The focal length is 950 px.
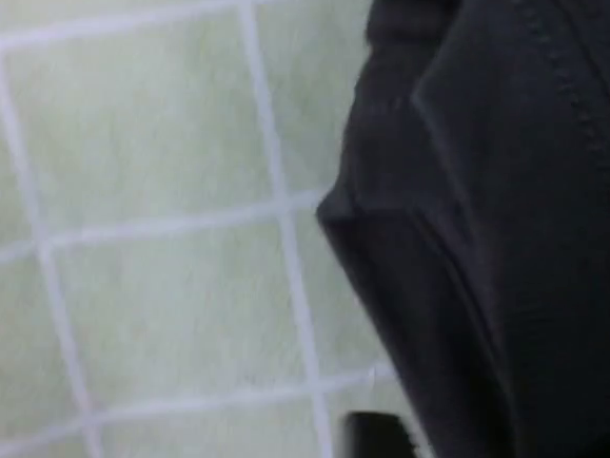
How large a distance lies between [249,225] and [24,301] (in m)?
0.046

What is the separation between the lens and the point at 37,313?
0.181 m

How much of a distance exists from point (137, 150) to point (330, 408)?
6.7 centimetres

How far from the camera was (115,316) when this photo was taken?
0.184 metres

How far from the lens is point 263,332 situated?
0.189 metres

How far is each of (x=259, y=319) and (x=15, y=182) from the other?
0.179 ft

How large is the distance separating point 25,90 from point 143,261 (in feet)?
0.128

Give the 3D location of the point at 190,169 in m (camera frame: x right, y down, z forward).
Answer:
(-0.021, -0.011, 0.177)

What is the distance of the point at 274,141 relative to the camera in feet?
0.584

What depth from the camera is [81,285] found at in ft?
0.594

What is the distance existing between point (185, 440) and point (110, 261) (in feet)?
0.137

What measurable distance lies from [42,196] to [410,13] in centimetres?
7.4

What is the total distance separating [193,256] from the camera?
0.599ft

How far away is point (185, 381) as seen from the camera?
190 mm

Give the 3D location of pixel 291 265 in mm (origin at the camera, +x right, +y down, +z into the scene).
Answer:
(-3, 7, 186)

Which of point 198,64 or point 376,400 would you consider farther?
point 376,400

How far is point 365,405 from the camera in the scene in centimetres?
19.7

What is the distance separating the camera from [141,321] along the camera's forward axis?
185 millimetres

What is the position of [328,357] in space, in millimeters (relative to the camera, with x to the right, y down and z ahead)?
(5, 26, 193)
